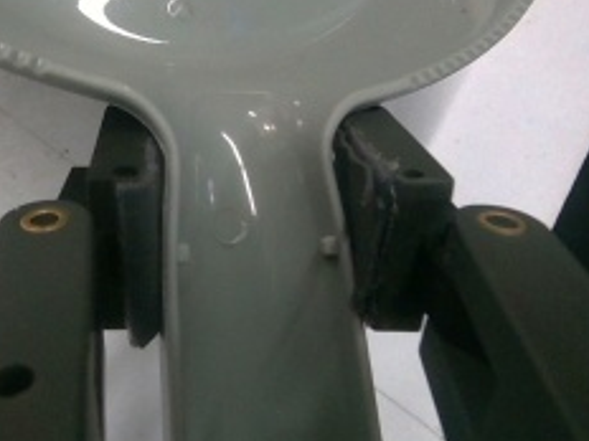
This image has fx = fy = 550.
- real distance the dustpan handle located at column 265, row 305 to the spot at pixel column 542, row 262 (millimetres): 39
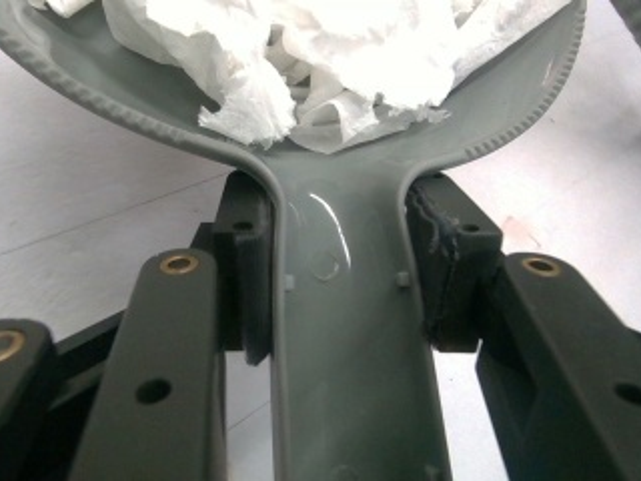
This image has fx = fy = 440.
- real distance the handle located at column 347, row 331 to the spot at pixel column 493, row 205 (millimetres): 190
